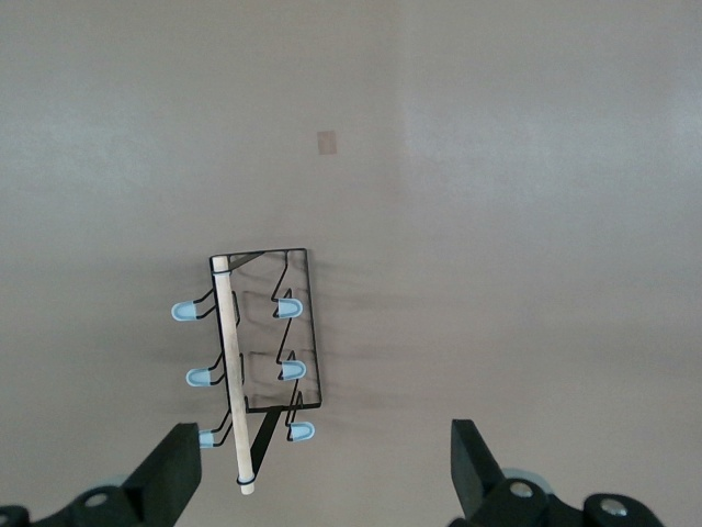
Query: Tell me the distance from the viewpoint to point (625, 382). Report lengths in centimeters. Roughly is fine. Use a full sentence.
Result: In camera coordinates, point (625, 382) has a depth of 61 cm.
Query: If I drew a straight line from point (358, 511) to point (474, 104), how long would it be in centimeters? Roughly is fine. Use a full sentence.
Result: The direct distance between point (358, 511) and point (474, 104) works out to 60 cm.
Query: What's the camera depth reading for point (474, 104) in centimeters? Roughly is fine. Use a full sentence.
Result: In this image, the depth of point (474, 104) is roughly 55 cm.
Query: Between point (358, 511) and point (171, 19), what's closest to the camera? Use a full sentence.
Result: In the comparison between point (358, 511) and point (171, 19), the closer to the camera is point (171, 19).
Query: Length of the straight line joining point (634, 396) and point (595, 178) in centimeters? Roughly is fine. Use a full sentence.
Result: Point (634, 396) and point (595, 178) sit about 32 cm from each other.
